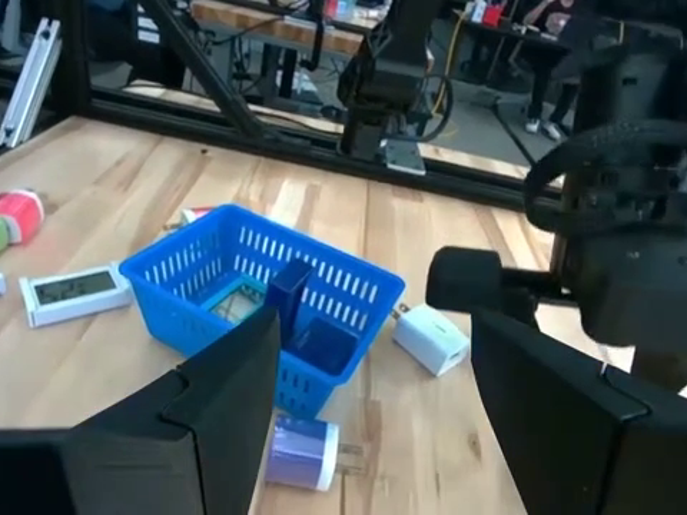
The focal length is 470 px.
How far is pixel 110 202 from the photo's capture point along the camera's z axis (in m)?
0.43

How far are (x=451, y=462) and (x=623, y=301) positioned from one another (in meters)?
0.15

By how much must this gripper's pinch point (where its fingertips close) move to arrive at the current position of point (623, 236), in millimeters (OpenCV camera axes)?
(113, -27, 95)

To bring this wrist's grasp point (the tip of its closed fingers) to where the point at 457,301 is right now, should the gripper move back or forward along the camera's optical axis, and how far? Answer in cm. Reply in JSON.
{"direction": "forward", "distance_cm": 14.0}

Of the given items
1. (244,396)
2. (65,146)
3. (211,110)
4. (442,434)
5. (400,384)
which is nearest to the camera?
(244,396)

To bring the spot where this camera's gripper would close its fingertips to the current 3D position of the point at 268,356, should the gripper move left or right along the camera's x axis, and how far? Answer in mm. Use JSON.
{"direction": "left", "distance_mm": 25}

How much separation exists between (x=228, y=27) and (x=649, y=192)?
4.857 feet

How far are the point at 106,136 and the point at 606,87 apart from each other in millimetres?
516

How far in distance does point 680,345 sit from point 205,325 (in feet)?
0.76

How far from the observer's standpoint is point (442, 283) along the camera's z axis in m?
0.25

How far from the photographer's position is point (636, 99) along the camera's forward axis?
0.21 m

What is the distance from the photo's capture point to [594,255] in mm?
204

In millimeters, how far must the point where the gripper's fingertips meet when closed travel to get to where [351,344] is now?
223

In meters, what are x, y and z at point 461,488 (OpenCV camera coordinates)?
(0.068, 0.133, 0.269)

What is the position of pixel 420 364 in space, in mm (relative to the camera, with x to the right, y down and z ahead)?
(56, 78, 344)

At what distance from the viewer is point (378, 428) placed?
29.1 centimetres

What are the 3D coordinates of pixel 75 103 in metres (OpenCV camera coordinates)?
(-0.324, -0.186, 0.555)

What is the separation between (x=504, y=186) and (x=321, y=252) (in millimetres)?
389

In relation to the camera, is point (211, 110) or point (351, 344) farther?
point (211, 110)

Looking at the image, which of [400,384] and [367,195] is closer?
[400,384]

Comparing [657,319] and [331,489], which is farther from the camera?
[331,489]

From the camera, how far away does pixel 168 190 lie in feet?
1.54

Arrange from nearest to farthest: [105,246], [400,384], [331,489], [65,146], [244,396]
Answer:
[244,396] → [331,489] → [400,384] → [105,246] → [65,146]

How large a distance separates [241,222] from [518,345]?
0.986 feet

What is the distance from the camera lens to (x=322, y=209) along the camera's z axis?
1.659ft

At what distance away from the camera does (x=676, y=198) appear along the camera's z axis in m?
0.20

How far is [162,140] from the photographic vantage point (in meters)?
0.56
